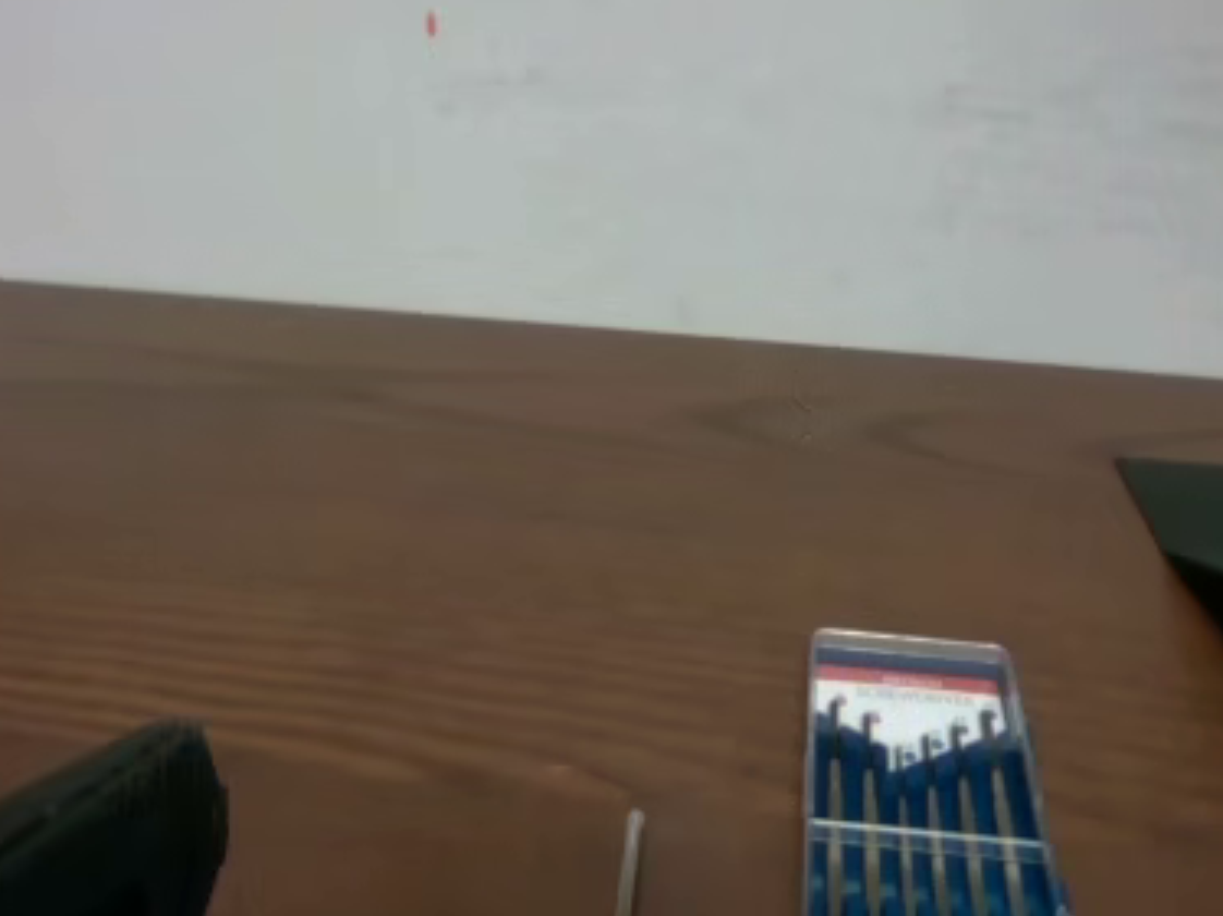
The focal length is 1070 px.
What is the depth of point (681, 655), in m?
0.384
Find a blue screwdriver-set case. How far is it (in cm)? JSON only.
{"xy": [936, 904], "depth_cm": 28.0}
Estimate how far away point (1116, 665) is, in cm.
39.1
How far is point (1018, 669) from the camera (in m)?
0.386
